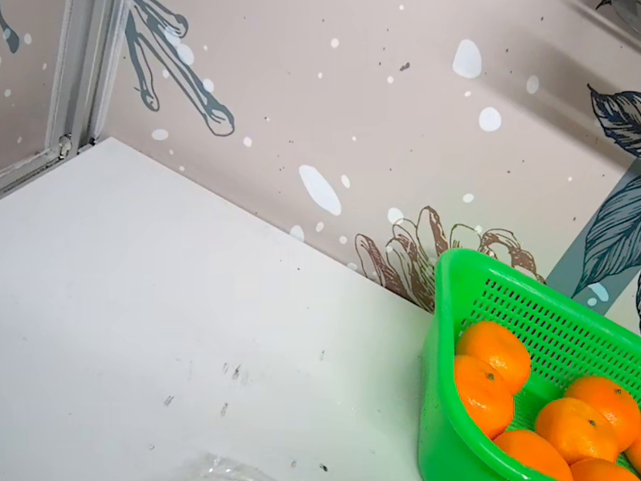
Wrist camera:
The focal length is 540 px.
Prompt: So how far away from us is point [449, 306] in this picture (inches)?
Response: approximately 17.7in

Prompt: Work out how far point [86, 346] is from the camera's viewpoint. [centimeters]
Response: approximately 39.4cm

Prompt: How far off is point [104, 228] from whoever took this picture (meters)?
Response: approximately 0.499m

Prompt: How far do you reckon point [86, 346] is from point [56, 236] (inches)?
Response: approximately 4.5in

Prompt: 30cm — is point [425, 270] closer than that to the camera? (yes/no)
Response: no

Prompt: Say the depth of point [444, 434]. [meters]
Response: approximately 0.380m

